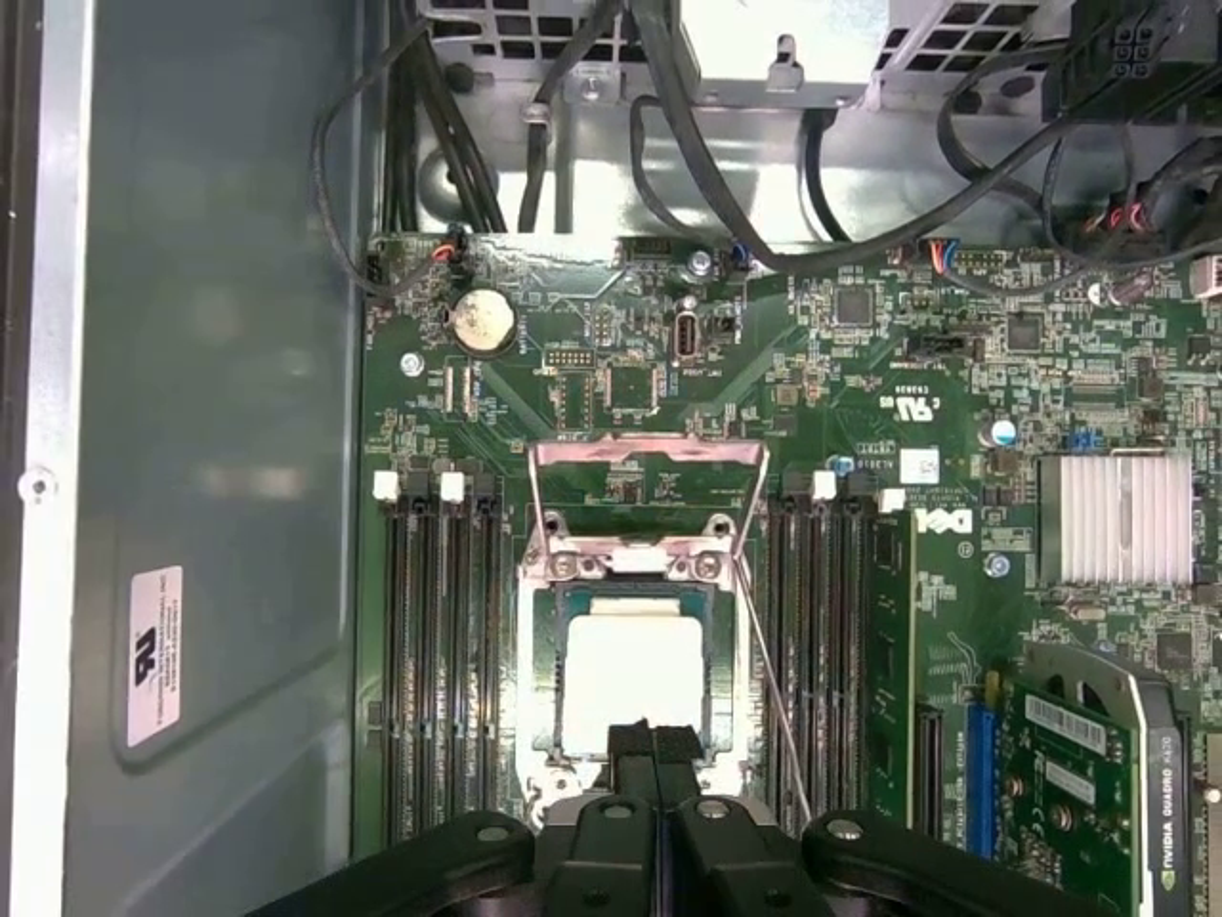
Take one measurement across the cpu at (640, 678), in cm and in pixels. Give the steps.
Physical size ≈ 4.4 cm
Edges: (564, 678), (703, 678)
Apparent size = 703 - 564 = 139 px
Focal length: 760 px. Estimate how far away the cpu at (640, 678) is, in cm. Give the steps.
Distance from the camera = focal length × physical size / apparent size = 760 × 4.4 / 139 = 24.1 cm
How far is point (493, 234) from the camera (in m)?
0.262
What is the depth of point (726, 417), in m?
0.251
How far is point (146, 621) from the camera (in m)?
0.135
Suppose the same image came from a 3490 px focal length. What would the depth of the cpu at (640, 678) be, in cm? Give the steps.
Distance from the camera = focal length × physical size / apparent size = 3490 × 4.4 / 139 = 110.5 cm
